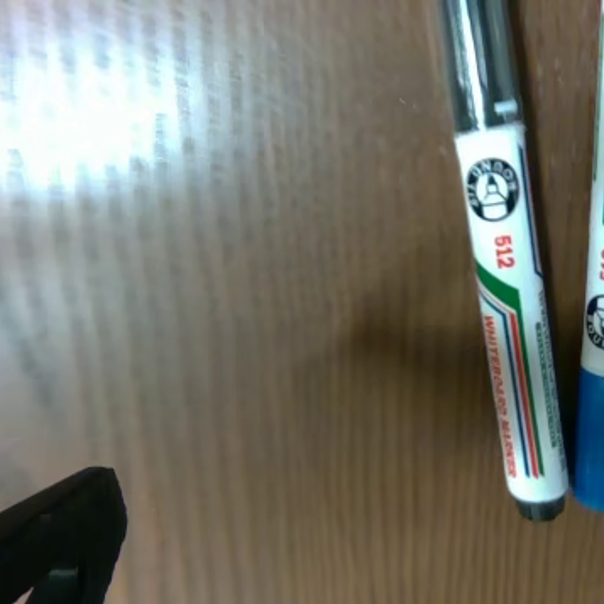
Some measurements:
> How far sideways must you move the gripper to be aligned with the whiteboard marker at <486, 104>? Give it in inches.
0.9 inches to the right.
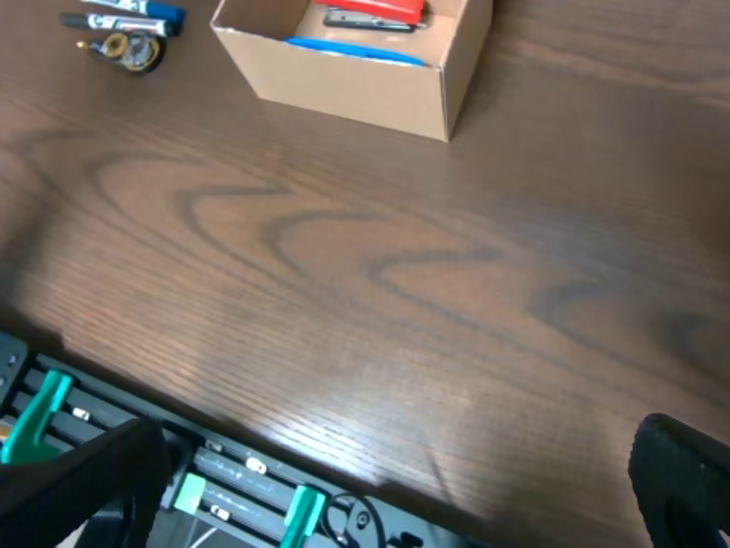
> How far sideways must you move the gripper to be aligned with the box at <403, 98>? Give it in inches.
0.2 inches to the right.
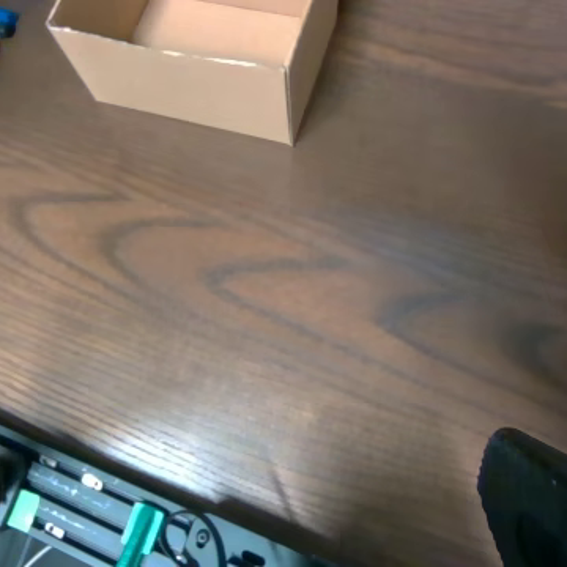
> How far sideways must you move the gripper to be aligned with the box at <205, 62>? Give it in inches.
0.9 inches to the left.
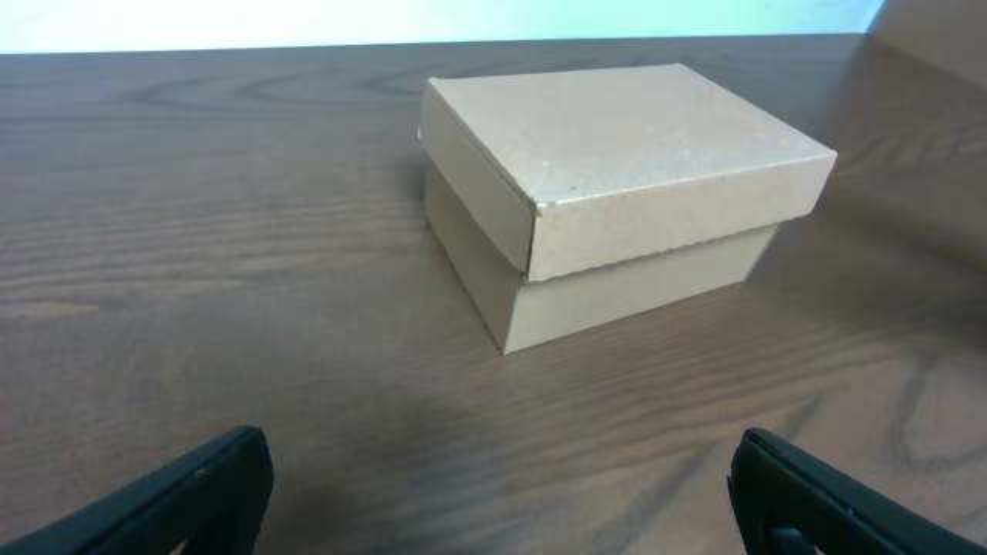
> How far sideways must you move the gripper to be aligned with the box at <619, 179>? Give it in inches.
2.2 inches to the right.
